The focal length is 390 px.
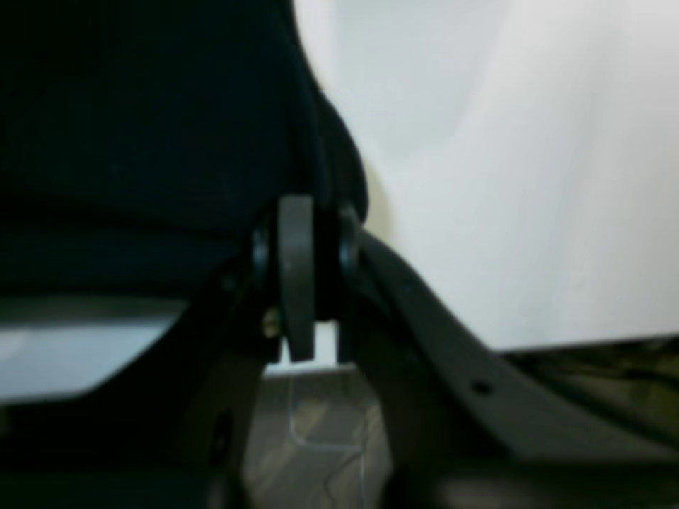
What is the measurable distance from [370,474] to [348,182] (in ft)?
4.084

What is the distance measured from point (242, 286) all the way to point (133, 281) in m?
0.066

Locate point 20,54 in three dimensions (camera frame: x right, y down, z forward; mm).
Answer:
(-97, -61, 112)

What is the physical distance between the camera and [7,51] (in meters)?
0.111

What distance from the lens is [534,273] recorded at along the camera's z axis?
0.199 meters

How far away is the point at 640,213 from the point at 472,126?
0.123 m

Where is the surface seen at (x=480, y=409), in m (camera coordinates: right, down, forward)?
(0.019, 0.021, 0.053)

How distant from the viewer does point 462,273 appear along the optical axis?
0.183 metres

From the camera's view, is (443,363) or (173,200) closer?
(443,363)

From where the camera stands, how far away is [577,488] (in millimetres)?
40

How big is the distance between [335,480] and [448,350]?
1249 mm

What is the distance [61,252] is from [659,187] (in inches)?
11.36

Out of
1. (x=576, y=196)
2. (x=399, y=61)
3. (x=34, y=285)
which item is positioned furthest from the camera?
(x=576, y=196)

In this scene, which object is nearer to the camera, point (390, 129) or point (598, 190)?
point (390, 129)

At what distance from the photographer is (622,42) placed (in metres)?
0.194

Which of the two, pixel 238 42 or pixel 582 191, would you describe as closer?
pixel 238 42

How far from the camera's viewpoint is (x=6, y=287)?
0.121 m

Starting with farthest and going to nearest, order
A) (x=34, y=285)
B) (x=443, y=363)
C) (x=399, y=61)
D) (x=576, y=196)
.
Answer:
(x=576, y=196)
(x=399, y=61)
(x=34, y=285)
(x=443, y=363)

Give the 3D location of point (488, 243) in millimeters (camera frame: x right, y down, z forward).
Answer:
(69, -5, 185)

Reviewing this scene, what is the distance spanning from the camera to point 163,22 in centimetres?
12.0

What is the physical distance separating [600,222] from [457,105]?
10.7 centimetres

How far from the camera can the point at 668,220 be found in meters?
0.230

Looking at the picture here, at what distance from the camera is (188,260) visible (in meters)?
0.132
